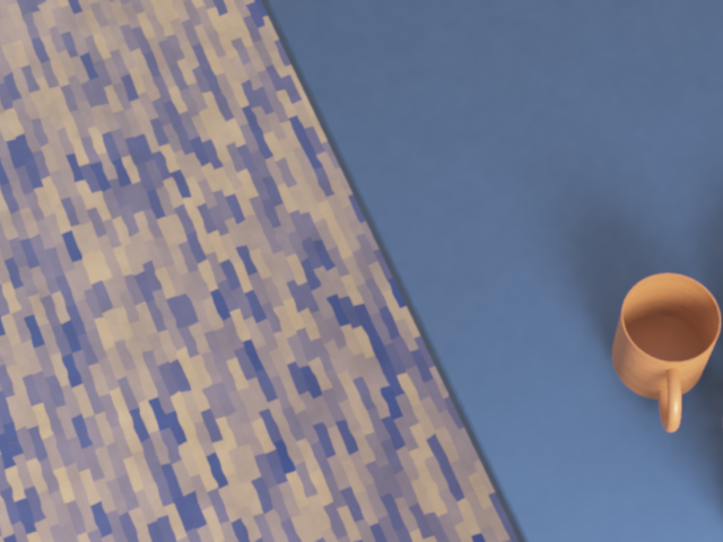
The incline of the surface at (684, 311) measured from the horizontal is 90°.
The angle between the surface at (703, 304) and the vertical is 0°.
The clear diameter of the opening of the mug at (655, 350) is 7.1 cm.
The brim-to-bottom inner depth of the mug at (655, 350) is 7.1 cm.
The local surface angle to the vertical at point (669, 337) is 90°.
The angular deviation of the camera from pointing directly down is 26°.
